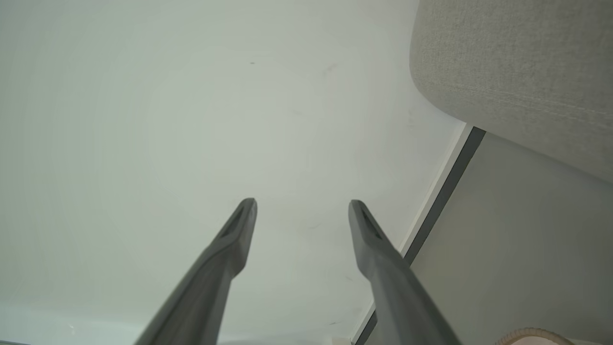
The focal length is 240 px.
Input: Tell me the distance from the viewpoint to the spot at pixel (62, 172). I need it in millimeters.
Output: I'd estimate 590 mm.
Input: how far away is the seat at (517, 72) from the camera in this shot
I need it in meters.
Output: Its depth is about 0.183 m.
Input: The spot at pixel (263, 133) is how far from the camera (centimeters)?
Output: Depth: 56.9 cm.
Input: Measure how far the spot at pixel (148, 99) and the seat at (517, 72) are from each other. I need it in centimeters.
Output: Looks like 63.3 cm.
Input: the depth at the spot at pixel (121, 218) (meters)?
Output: Maybe 0.673 m.
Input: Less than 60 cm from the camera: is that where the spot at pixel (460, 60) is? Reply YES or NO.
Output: YES
